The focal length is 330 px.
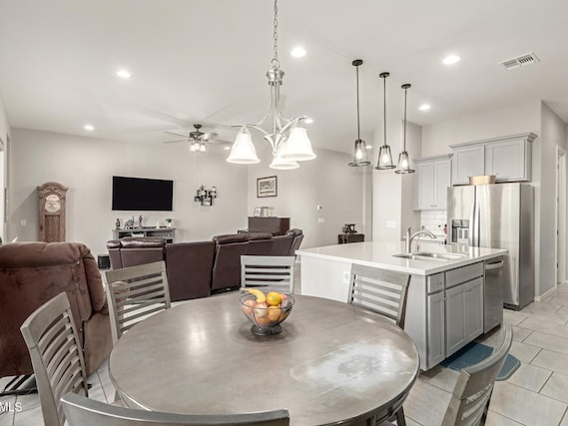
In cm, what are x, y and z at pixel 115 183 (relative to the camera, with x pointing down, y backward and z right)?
(-68, -727, -385)

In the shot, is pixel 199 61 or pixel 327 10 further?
pixel 199 61

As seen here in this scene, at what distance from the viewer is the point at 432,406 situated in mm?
2228

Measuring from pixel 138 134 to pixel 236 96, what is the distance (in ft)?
10.6

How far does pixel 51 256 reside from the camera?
6.94 ft

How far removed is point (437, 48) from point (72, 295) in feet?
12.6

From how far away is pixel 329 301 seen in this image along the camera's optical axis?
199 centimetres

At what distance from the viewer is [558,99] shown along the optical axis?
468 cm

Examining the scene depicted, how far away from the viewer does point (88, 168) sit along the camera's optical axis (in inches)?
277

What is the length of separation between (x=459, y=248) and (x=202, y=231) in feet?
21.6

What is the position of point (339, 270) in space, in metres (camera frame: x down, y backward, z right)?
(0.54, -3.04, 0.51)

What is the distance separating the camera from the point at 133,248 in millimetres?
4166

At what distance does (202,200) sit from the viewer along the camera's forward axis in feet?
28.4

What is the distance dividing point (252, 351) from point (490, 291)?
9.94 ft

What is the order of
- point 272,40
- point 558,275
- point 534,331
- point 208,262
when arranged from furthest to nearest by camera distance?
point 558,275, point 208,262, point 534,331, point 272,40

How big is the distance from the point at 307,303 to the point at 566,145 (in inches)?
251

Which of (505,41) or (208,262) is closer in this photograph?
(505,41)

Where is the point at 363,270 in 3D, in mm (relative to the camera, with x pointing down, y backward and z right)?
(368, -2096, 504)

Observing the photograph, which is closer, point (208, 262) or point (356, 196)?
point (208, 262)

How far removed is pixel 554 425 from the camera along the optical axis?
2.07 m

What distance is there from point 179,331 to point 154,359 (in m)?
0.27

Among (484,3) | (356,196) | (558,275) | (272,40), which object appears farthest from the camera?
(356,196)

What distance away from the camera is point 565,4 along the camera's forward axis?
2.59 meters
